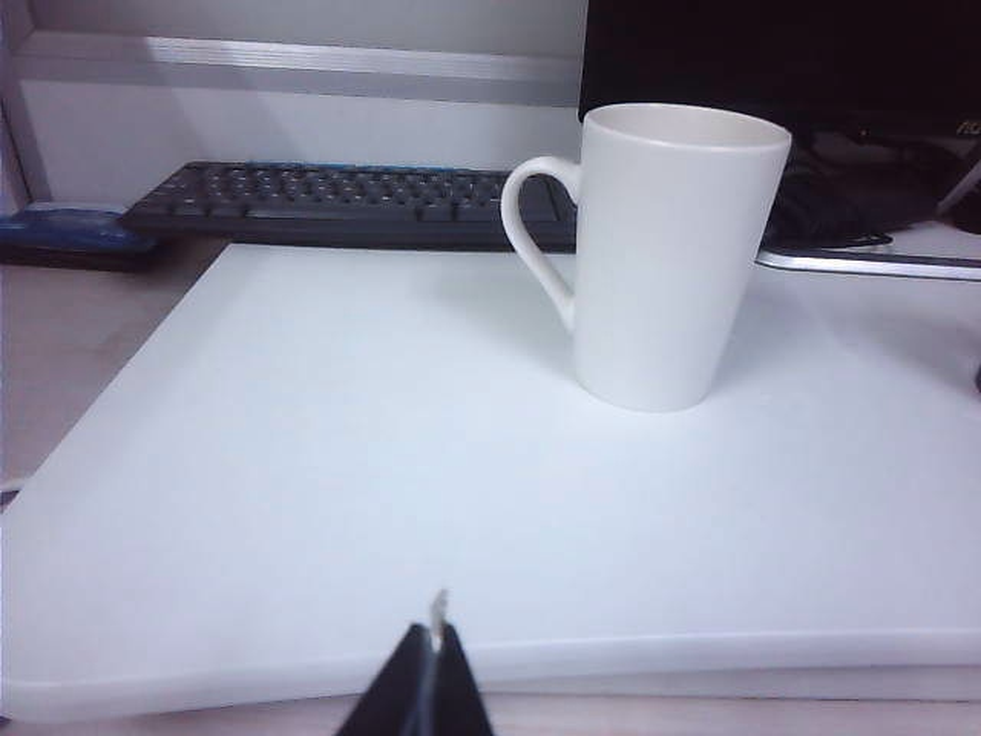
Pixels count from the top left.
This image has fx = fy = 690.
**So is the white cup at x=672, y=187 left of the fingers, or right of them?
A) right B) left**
A)

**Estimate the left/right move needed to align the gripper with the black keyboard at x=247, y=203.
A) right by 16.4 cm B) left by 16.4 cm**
B)

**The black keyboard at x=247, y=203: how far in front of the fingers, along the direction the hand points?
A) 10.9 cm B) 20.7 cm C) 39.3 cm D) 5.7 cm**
C)

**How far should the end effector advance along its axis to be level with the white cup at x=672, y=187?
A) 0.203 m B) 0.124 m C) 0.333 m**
A)

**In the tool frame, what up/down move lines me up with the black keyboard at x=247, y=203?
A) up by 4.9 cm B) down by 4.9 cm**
B)

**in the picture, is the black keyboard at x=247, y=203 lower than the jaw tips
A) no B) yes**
A)

